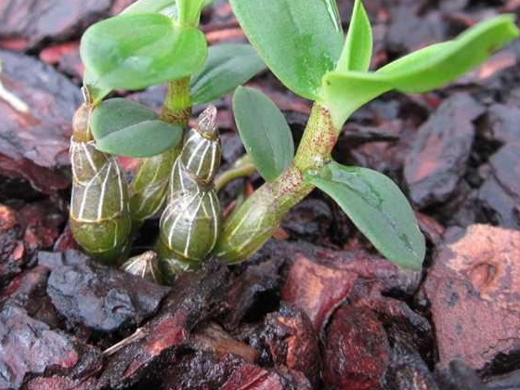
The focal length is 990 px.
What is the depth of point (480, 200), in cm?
17.6
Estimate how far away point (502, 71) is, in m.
0.21
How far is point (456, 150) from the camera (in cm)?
18.2
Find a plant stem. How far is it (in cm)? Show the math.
Pixel: (277, 191)
Edges: (225, 260), (331, 113)
Apparent span = sqrt((331 - 225)^2 + (260 - 113)^2) = 181 px
Physical span: about 2.7 cm
Depth = focal length * physical span / apparent span = 990 * 2.7 / 181 = 14.8 cm
